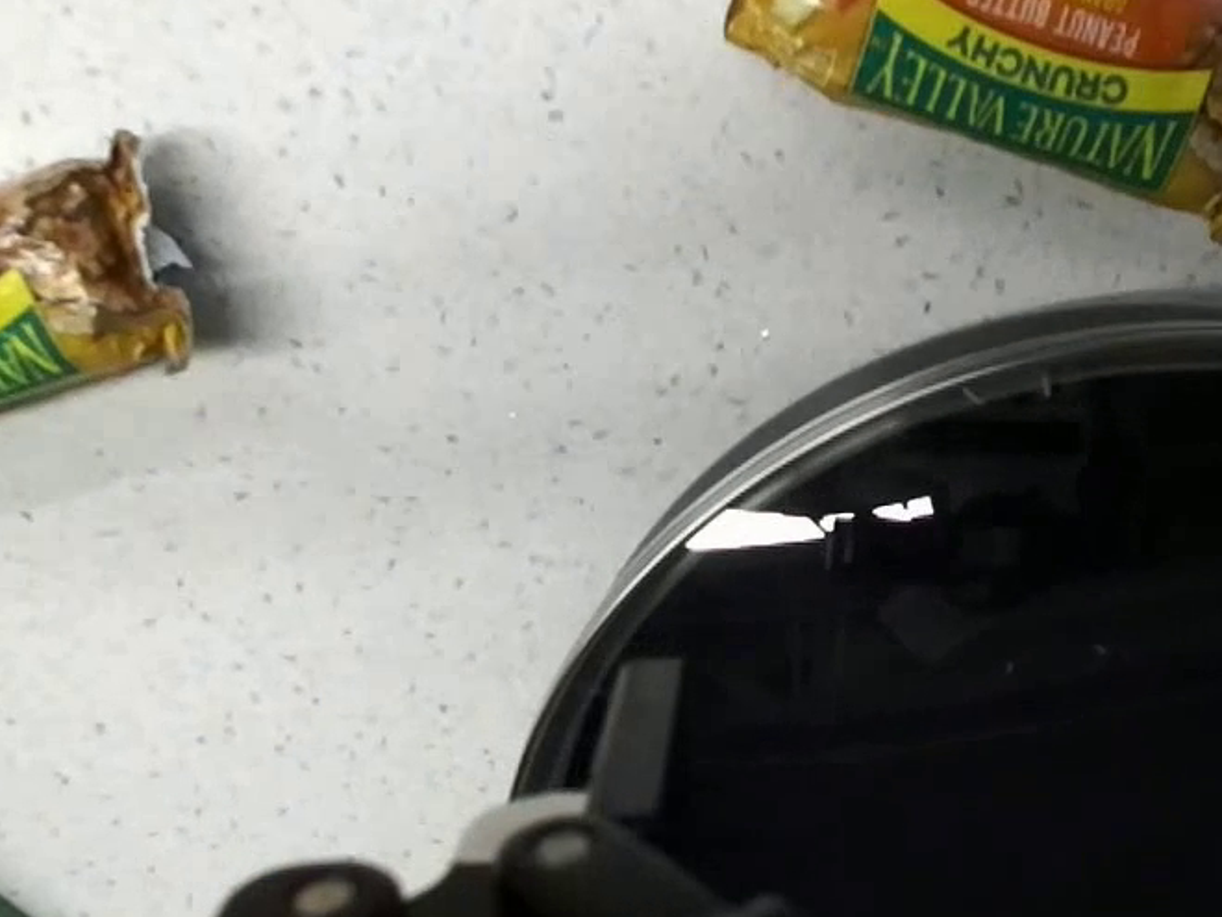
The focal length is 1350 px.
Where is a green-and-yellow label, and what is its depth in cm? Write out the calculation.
Location: (1085, 113)
Edges: (867, 31), (1188, 137)
Size in the image = sqrt((1188 - 867)^2 + (137 - 31)^2) = 338 px
True size: about 6.6 cm
Depth = focal length * true size / size in the image = 1350 * 6.6 / 338 = 26.4 cm
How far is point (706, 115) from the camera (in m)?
0.28
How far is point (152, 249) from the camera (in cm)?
27.3
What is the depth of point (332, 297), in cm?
30.0
